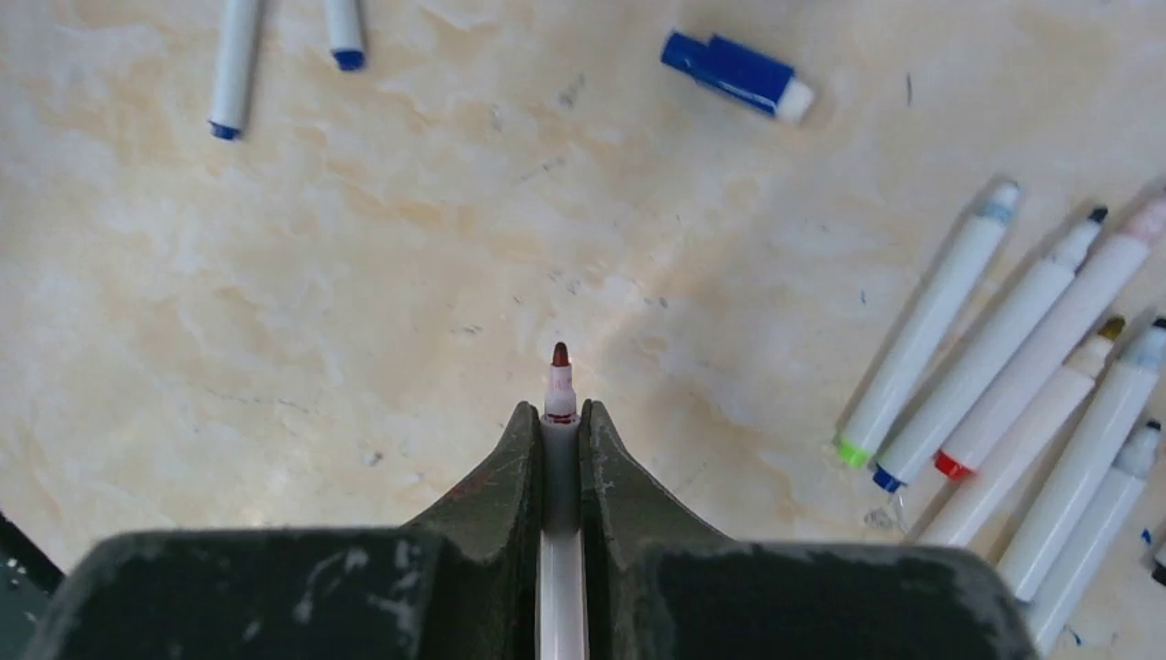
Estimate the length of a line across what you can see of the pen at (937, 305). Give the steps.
Real size ≈ 8.4 cm
Edges: (845, 462), (1011, 182)
Size in pixels = √((1011 - 845)² + (462 - 182)²) = 326 px
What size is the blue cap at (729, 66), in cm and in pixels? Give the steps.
Real size ≈ 3.4 cm
Edges: (669, 38), (783, 92)
Size in pixels = √((783 - 669)² + (92 - 38)²) = 126 px
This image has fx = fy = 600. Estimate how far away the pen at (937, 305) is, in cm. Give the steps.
Distance = focal length × real size / size in pixels = 600 × 8.4 / 326 = 15.5 cm
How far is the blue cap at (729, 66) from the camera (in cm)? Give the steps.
Distance = focal length × real size / size in pixels = 600 × 3.4 / 126 = 16.2 cm
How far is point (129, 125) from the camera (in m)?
0.225
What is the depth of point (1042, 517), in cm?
15.6
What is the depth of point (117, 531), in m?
0.264
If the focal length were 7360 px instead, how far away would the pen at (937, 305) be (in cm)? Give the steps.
Distance = focal length × real size / size in pixels = 7360 × 8.4 / 326 = 189.6 cm
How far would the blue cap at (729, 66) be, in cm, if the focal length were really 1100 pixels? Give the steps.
Distance = focal length × real size / size in pixels = 1100 × 3.4 / 126 = 29.7 cm
